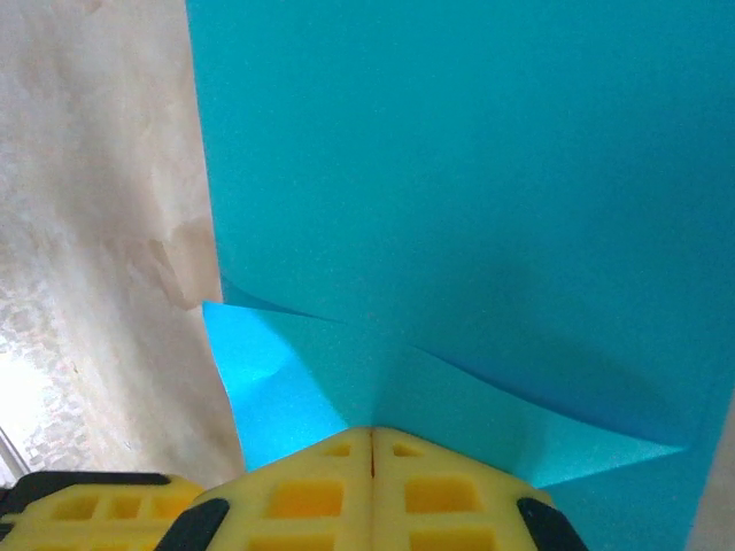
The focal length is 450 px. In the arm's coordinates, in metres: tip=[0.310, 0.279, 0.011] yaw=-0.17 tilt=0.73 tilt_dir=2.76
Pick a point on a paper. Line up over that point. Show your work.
Paper: pixel (459, 171)
Going straight down, the gripper lands at: (373, 449)
Error right in the image: about 0.018 m
Error up in the image: about 0.057 m
Image right, in the arm's axes = (cos(yaw), sin(yaw)) = (cos(-0.17), sin(-0.17)) = (0.986, -0.169)
Image up, in the arm's axes = (-sin(yaw), cos(yaw)) = (0.169, 0.986)
Move = error right * image right + error up * image up = 0.018 * (0.986, -0.169) + 0.057 * (0.169, 0.986) = (0.027, 0.053) m
Target = tip + move = (0.310, 0.279) + (0.027, 0.053) = (0.337, 0.332) m
Length of the move = sqrt(0.027^2 + 0.053^2) = 0.059 m
Already lined up (within 0.02 m)? 0.059 >= 0.02, so no
